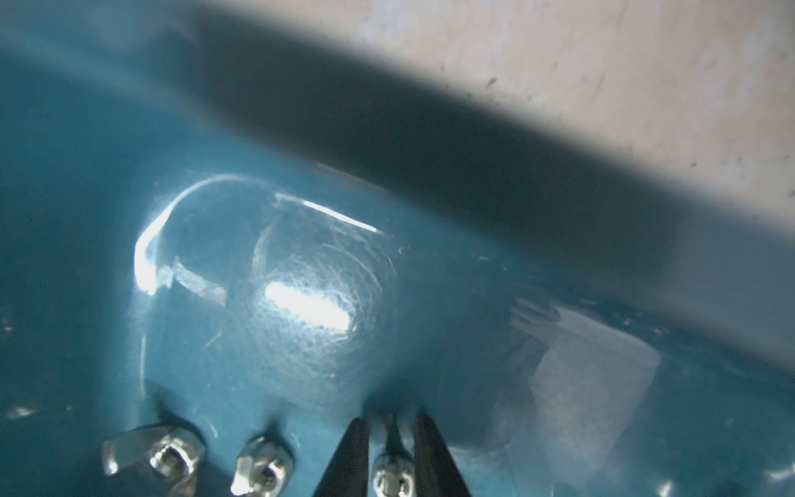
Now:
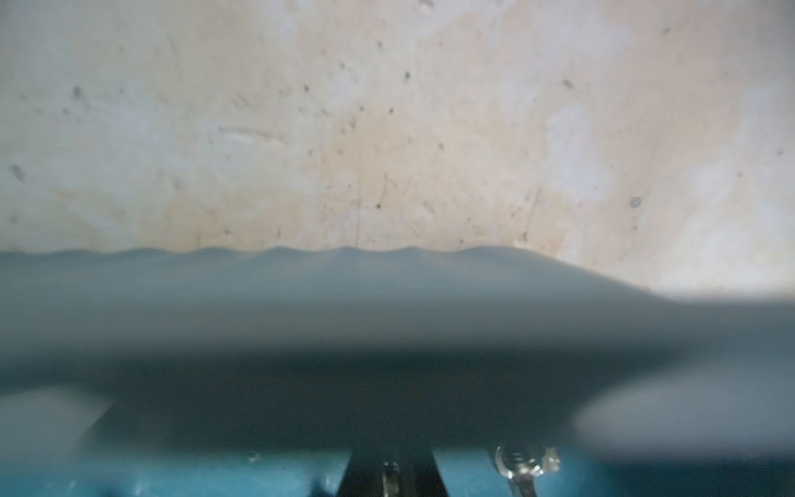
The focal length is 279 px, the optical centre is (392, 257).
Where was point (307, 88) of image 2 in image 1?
[697, 164]
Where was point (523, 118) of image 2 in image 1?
out of view
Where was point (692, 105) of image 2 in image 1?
out of view
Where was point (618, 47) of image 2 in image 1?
out of view
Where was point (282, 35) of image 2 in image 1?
[707, 111]
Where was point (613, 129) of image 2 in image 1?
out of view
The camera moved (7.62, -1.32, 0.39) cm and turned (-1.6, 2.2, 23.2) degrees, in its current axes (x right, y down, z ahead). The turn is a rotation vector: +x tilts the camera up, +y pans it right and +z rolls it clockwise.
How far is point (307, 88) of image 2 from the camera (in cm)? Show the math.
Match in image 1: (697, 164)
Lens distortion: small, but non-square pixels can throw off triangulation
Depth by eye ≈ 6.5 cm
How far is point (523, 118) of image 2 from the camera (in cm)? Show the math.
Match in image 1: out of view, so can't triangulate
Depth by eye ≈ 6.7 cm
